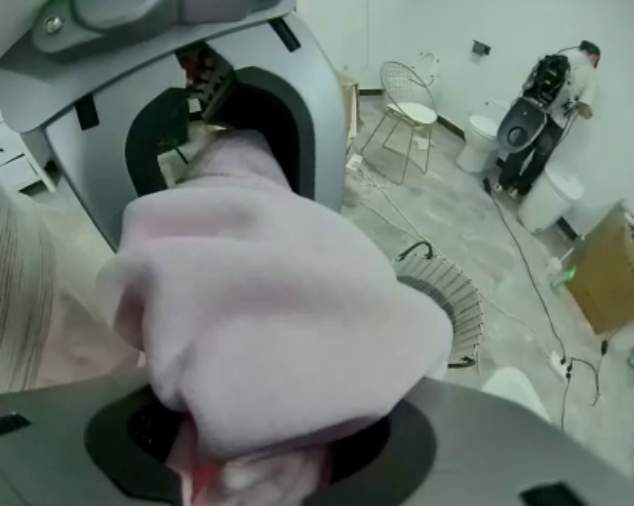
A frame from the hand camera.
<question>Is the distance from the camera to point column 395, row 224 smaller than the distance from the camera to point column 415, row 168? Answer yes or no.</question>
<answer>yes</answer>
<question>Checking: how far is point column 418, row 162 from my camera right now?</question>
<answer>6.6 ft</answer>
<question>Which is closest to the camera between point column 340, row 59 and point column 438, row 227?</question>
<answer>point column 438, row 227</answer>
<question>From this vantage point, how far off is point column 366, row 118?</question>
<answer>7.7 ft</answer>
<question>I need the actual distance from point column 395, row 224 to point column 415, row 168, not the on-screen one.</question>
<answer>2.5 ft</answer>
